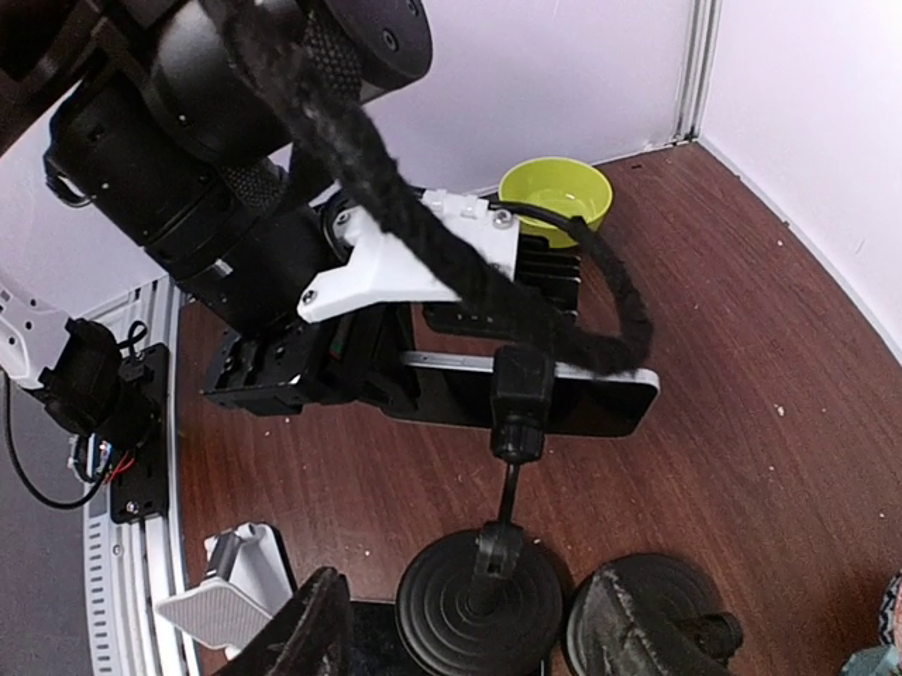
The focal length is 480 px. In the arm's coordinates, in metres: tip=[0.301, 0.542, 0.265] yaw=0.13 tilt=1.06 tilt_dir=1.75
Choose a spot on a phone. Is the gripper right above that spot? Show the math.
Phone: at (594, 404)
Where the gripper would land: (501, 626)
Gap right in the picture ≈ 0.052 m
Gap up in the picture ≈ 0.093 m
Picture right, in the arm's axes = (cos(yaw), sin(yaw)) = (cos(0.13), sin(0.13)) = (0.992, 0.130)
Picture up, in the arm's axes = (-sin(yaw), cos(yaw)) = (-0.130, 0.992)
Move = gap right * picture right + gap up * picture up = 0.052 * (0.992, 0.130) + 0.093 * (-0.130, 0.992) = (0.039, 0.099) m
Target = tip + move = (0.301, 0.542) + (0.039, 0.099) = (0.340, 0.641) m
Distance to move = sqrt(0.039^2 + 0.099^2) = 0.106 m
Lined up (within 0.02 m)? 0.106 >= 0.02, so no
